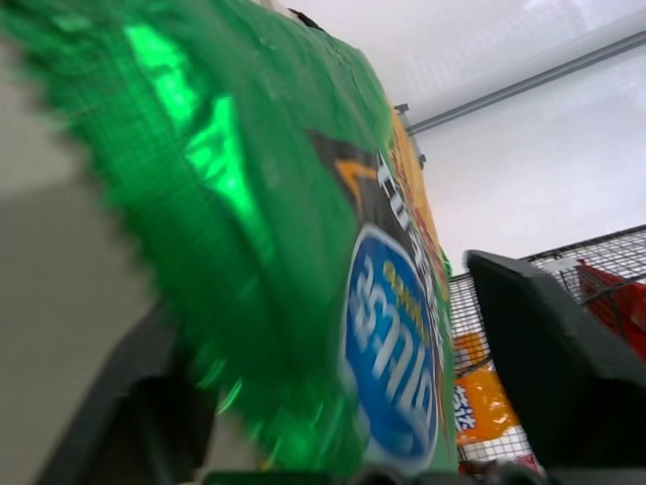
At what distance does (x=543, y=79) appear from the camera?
2.444 feet

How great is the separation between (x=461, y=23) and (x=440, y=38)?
0.152 feet

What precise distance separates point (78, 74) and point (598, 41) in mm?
935

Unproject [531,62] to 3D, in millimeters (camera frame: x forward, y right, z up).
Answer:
(753, 399, 349)

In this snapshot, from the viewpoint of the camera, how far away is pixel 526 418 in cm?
7.9

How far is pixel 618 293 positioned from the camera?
1.292ft

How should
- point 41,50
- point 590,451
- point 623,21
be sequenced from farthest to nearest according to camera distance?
point 623,21 → point 590,451 → point 41,50

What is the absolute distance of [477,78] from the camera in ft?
2.55

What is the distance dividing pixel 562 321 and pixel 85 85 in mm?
81

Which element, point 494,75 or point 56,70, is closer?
point 56,70

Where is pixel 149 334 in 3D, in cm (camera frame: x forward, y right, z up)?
(7.1, -3.1, -1.6)

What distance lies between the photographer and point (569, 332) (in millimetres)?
68

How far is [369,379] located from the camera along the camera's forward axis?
0.09m

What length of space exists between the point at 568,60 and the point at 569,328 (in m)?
0.87

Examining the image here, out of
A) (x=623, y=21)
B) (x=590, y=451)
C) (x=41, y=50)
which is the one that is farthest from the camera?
(x=623, y=21)

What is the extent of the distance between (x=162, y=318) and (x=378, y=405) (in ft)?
0.16

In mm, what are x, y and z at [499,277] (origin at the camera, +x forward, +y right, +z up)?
(88, 39, -7)

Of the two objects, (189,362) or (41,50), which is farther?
(189,362)

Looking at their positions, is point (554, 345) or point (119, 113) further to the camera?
point (554, 345)

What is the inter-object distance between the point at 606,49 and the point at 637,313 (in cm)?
59.6

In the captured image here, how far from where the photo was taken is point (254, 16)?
84mm

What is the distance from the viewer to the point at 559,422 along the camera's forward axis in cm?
7.1

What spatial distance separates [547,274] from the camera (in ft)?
0.26
